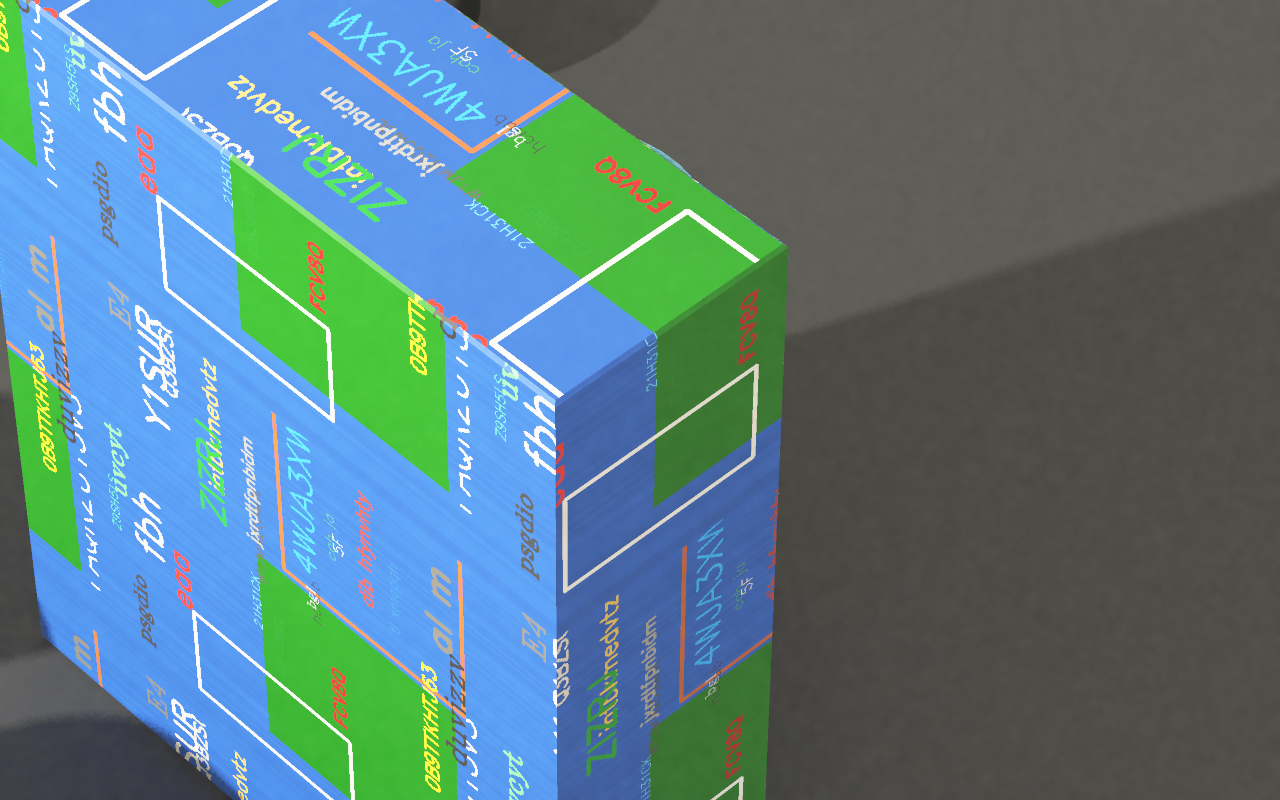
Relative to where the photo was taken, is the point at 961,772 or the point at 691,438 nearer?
the point at 691,438

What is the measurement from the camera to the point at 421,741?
3.271ft

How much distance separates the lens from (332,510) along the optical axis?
38.31 inches

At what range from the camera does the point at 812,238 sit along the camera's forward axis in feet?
3.958

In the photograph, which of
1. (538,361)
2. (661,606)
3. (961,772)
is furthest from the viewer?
(961,772)

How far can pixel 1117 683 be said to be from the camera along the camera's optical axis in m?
1.109

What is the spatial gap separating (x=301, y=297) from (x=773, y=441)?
0.310 ft

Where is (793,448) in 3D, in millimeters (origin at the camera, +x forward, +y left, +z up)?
(1158, -36, -11)

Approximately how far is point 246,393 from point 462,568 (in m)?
0.063

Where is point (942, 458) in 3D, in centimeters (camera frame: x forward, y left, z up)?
(115.6, -7.1, -1.4)

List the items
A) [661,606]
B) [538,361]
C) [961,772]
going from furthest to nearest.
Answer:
[961,772], [661,606], [538,361]

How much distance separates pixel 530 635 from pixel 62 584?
0.187m

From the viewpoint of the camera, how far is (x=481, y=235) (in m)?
0.914

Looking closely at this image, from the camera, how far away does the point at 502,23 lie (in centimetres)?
125.9

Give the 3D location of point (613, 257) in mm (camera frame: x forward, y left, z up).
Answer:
(910, 5, 26)

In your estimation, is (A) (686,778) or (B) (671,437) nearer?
(B) (671,437)

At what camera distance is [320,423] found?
95.7 centimetres

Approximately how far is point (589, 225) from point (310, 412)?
0.252 ft

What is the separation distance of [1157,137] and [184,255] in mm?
347

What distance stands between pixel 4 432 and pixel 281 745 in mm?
148

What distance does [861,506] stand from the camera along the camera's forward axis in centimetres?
114.6

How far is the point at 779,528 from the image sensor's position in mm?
1141

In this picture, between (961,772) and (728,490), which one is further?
(961,772)
